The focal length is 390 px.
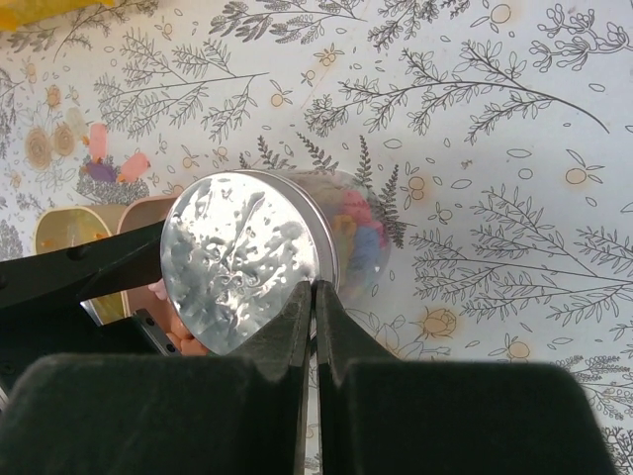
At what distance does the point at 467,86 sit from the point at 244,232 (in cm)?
14.2

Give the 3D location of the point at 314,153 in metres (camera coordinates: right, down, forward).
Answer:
(-0.002, -0.056, 0.248)

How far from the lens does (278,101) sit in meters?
0.252

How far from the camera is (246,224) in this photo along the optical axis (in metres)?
0.160

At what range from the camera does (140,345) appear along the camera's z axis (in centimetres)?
22.0

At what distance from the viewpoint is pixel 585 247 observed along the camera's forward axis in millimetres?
194

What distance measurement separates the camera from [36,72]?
351 millimetres

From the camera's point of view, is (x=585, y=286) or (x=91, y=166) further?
(x=91, y=166)

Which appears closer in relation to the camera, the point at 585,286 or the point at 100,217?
the point at 585,286

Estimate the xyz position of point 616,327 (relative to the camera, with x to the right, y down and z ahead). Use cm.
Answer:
(15.1, 4.3, 19.4)

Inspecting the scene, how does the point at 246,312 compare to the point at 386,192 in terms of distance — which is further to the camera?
the point at 386,192

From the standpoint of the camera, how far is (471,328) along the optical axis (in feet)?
0.735

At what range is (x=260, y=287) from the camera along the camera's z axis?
0.527 ft

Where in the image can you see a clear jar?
(361, 232)

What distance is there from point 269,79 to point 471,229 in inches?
6.19

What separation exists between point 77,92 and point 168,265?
24.5 centimetres

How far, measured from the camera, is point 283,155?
0.845 feet

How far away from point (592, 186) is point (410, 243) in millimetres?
94
